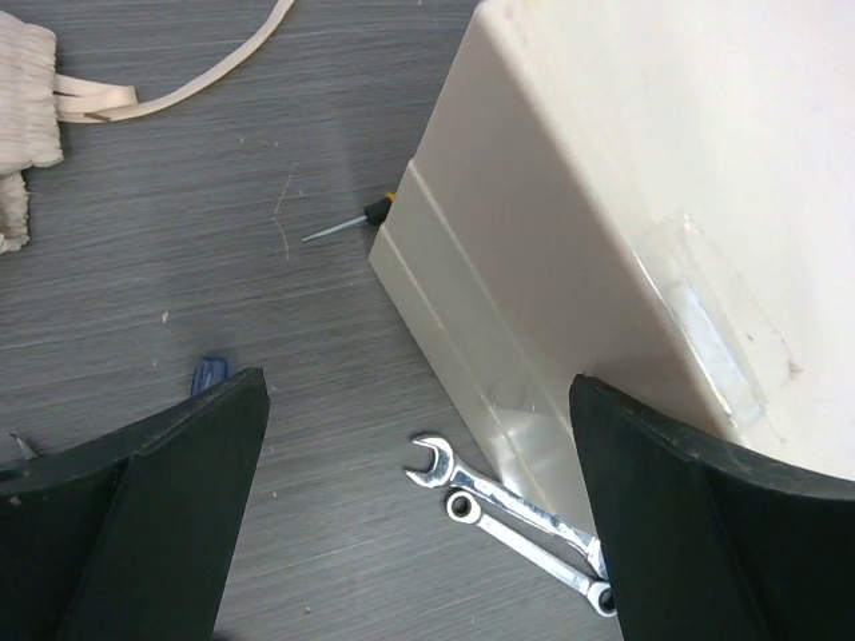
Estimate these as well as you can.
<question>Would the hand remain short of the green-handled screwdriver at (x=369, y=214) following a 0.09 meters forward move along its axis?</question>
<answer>yes</answer>
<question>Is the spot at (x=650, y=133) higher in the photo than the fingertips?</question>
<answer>yes</answer>
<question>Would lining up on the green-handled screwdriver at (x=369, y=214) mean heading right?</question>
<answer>no</answer>
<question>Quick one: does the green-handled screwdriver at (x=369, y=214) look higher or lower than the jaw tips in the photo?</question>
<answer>higher</answer>
